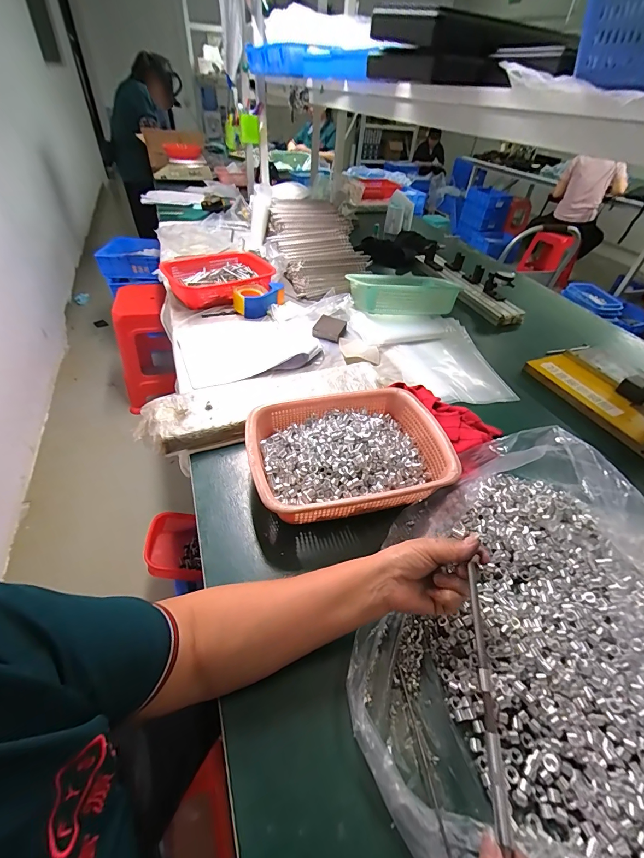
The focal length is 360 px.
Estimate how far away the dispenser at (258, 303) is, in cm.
96.8
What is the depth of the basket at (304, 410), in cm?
56.5
